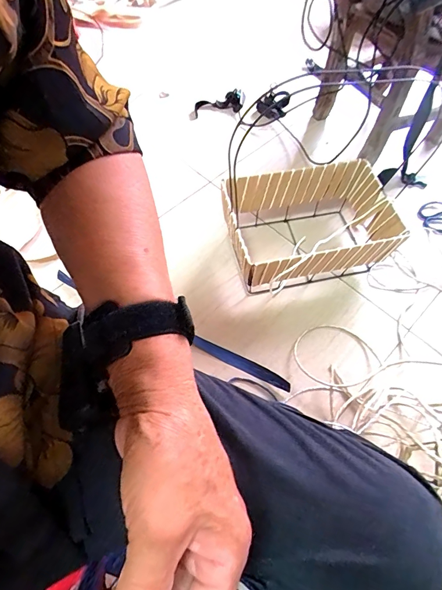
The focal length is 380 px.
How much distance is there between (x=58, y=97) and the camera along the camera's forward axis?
211mm

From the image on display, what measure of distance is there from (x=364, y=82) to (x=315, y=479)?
0.961 metres

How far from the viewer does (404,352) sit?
771 mm

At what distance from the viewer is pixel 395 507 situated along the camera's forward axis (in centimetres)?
23.6

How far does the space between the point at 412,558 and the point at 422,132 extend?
1087mm

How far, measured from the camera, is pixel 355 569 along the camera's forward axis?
22.4cm

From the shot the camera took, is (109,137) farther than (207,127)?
No

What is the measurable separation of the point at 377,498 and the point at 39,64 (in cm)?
31.7

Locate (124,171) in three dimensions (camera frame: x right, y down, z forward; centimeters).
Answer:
(-6.3, -8.1, 24.8)

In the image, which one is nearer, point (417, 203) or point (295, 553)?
point (295, 553)

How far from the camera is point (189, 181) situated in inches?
40.80

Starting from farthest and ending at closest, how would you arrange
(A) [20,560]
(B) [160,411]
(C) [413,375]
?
1. (C) [413,375]
2. (A) [20,560]
3. (B) [160,411]

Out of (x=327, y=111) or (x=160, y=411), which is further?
(x=327, y=111)

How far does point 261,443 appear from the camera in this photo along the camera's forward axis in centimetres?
25.3

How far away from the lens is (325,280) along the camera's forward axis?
2.816 ft

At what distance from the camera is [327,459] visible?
0.829 feet

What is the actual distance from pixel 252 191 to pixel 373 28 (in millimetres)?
435

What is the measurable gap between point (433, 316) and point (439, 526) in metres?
0.631

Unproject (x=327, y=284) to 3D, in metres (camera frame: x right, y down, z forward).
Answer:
(0.239, -0.023, 0.850)

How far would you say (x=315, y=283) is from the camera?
0.850 m

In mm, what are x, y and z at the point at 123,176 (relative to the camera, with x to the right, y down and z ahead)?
(-64, -77, 246)

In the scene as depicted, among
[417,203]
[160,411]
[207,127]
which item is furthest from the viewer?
[207,127]

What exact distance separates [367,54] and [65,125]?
38.68 inches
